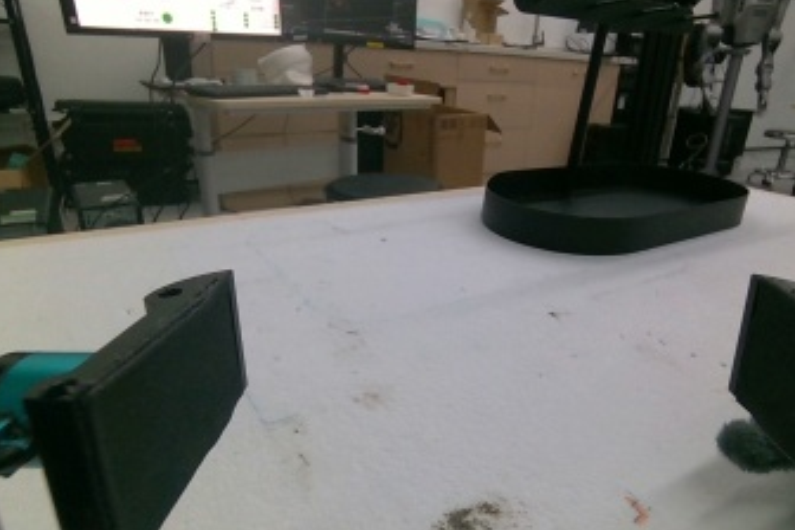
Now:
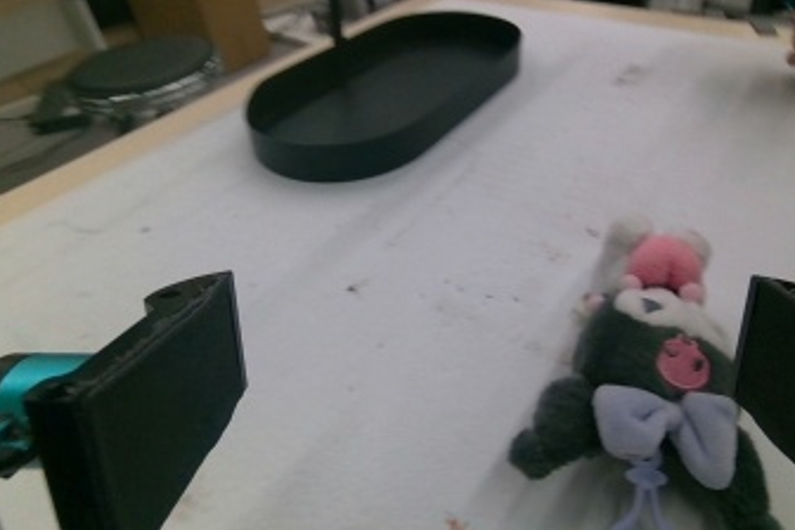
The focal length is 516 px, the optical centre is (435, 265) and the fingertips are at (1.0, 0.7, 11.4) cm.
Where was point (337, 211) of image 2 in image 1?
[547, 266]
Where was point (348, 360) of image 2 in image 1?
[541, 357]
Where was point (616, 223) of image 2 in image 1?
out of view
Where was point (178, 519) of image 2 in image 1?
[366, 406]
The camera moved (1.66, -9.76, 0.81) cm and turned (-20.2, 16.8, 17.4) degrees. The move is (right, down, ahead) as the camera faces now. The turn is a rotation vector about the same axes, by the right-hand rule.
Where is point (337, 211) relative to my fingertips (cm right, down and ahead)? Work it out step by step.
Same point in image 1: (547, 266)
Lens distortion: small
Without the rotation = (547, 266) rotated by (20.2, -16.8, -17.4) degrees = (363, 67)
Disparity in y = 67 - 211 = -144 px
Pixels from centre = 67 - 265 = -198 px
Depth = (focal length * move down - pixels from centre * move ahead) / disparity = (516 * (-9.76) - (-198) * 0.81) / (-144) = (-5036.16 - (-160.38)) / (-144) = -4875.78 / (-144) = 33.9 cm
Right of the camera = (x - centre x) * depth / focal length = (337 - 435) * 33.9 / 516 = -6.4 cm
Down from the camera = (y - centre y) * depth / focal length = (211 - 265) * 33.9 / 516 = -3.5 cm
From the fingertips = (right, down, depth) - fingertips = (-6.4, -3.5, 33.9) - (1.0, 0.7, 11.4) = (-7.4, -4.2, 22.5) cm
Would closing now pinch that exact spot? no
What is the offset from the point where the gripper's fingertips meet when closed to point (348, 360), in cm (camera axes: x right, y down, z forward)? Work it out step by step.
Same point in image 1: (541, 357)
Lens distortion: small
Without the rotation = (541, 357) rotated by (20.2, -16.8, -17.4) degrees = (384, 162)
Disparity in y = 162 - 360 = -198 px
Pixels from centre = 162 - 265 = -103 px
Depth = (focal length * move down - pixels from centre * move ahead) / disparity = (516 * (-9.76) - (-103) * 0.81) / (-198) = (-5036.16 - (-83.43)) / (-198) = -4952.73 / (-198) = 25.0 cm
Right of the camera = (x - centre x) * depth / focal length = (348 - 435) * 25.0 / 516 = -4.2 cm
Down from the camera = (y - centre y) * depth / focal length = (360 - 265) * 25.0 / 516 = 4.6 cm
From the fingertips = (right, down, depth) - fingertips = (-4.2, 4.6, 25.0) - (1.0, 0.7, 11.4) = (-5.2, 3.9, 13.6) cm
Would closing now pinch that exact spot? no
